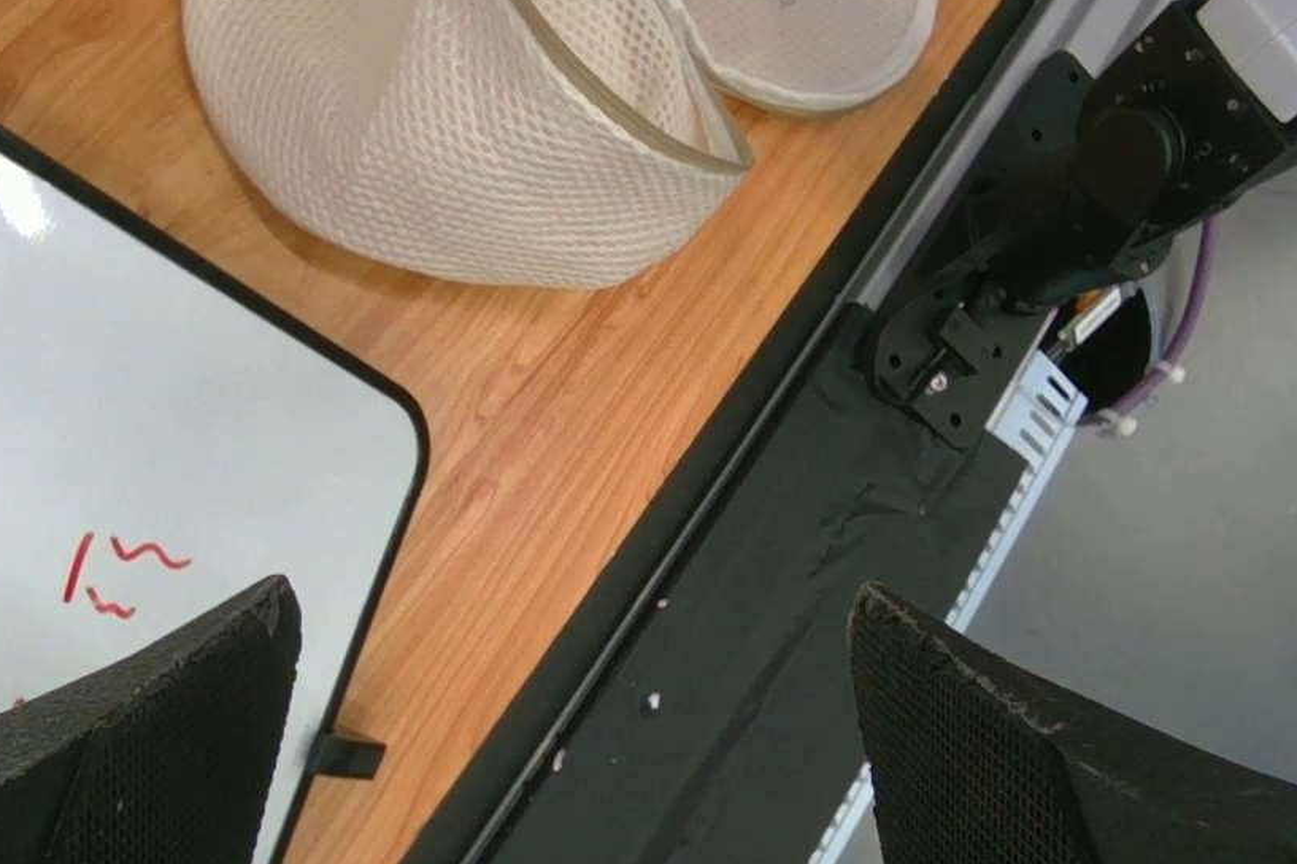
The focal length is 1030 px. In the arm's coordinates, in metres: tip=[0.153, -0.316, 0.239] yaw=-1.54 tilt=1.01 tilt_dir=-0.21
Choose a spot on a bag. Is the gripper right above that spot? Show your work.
Bag: at (453, 104)
Where the gripper would land: (360, 582)
Offset right in the picture ≈ 0.013 m
Offset up in the picture ≈ 0.137 m
Picture right, in the arm's axes = (cos(yaw), sin(yaw)) = (cos(-1.54), sin(-1.54)) = (0.031, -1.000)
Picture up, in the arm's axes = (-sin(yaw), cos(yaw)) = (1.000, 0.031)
Move = offset right × picture right + offset up × picture up = 0.013 × (0.031, -1.000) + 0.137 × (1.000, 0.031) = (0.137, -0.009) m
Goal = tip + move = (0.153, -0.316) + (0.137, -0.009) = (0.290, -0.325) m
Distance to move = √(0.137² + (-0.009)²) = 0.137 m
Lined up (within 0.02 m)? 0.137 ≥ 0.02, so no
